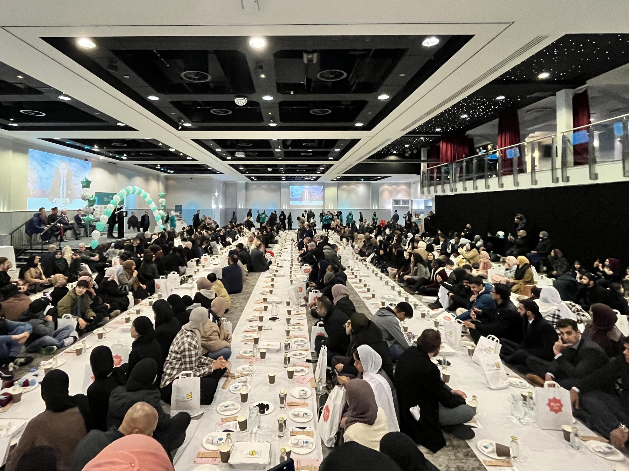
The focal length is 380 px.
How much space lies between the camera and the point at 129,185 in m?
19.4

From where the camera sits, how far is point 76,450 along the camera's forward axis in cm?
186

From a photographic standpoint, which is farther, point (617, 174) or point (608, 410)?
point (617, 174)

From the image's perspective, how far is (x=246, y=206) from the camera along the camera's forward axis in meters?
32.3

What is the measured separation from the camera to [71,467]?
1.88 metres

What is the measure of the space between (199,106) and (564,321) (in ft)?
27.7

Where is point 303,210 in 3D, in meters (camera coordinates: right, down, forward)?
(-1.07, -2.15, 31.79)

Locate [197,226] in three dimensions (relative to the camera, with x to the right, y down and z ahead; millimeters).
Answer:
(-6445, -467, 19926)

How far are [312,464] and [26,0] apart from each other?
16.4ft

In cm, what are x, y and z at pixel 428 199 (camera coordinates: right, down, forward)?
(872, -283, 3028)

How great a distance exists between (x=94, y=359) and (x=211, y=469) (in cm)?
113

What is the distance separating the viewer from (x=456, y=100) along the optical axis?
8368mm

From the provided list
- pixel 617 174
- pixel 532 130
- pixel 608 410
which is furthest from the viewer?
pixel 532 130

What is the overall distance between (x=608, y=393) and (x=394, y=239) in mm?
10659

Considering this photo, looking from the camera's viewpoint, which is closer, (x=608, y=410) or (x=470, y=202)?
(x=608, y=410)

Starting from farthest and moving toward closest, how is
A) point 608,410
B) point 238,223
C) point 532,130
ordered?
1. point 238,223
2. point 532,130
3. point 608,410

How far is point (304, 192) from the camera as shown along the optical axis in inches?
1245

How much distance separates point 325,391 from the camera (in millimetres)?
3735

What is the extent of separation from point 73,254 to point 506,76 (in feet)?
37.6

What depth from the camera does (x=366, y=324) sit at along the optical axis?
3556mm

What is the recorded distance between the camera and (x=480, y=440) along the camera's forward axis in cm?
307

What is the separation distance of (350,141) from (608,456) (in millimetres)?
11525

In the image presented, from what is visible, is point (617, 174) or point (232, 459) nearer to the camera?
point (232, 459)
